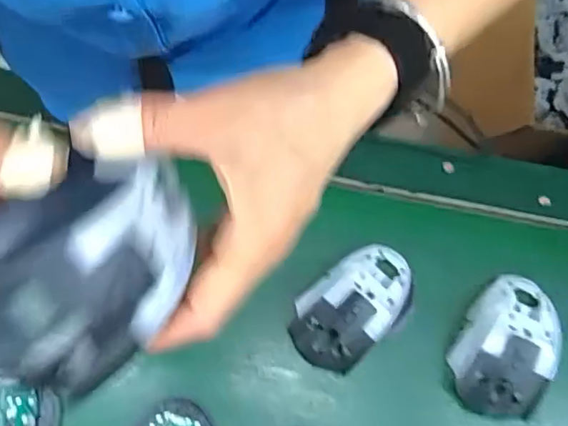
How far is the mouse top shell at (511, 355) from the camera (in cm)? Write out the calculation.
Edge pixels: (503, 274), (503, 419)
Actual size ≈ 11.5 cm
Apparent size = 419 − 274 = 145 px
Focal length ≈ 550 px
Distance from the camera = focal length × actual size / apparent size = 550 × 11.5 / 145 = 43.6 cm
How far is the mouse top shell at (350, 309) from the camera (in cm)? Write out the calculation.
Edge pixels: (300, 355), (401, 255)
Actual size ≈ 11.6 cm
Apparent size = √((401 − 300)² + (355 − 255)²) = 142 px
Distance from the camera = focal length × actual size / apparent size = 550 × 11.6 / 142 = 44.9 cm
